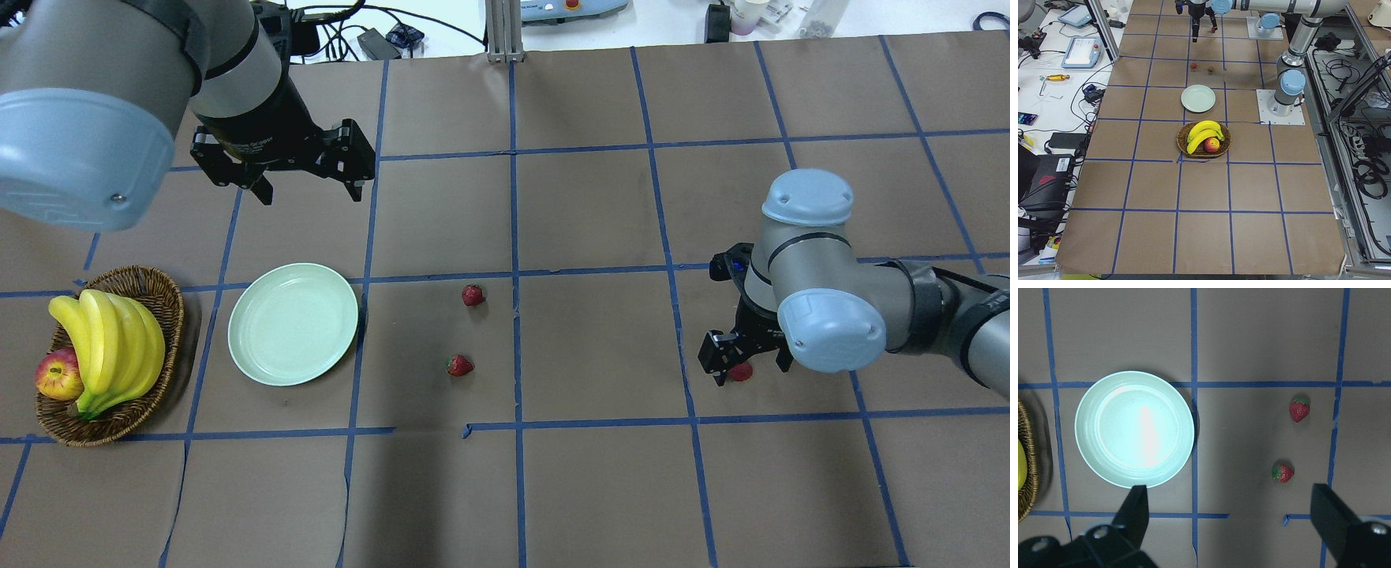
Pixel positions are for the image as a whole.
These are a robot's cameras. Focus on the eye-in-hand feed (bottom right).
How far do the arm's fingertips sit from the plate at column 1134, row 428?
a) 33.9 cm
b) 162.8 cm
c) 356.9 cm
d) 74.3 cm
a
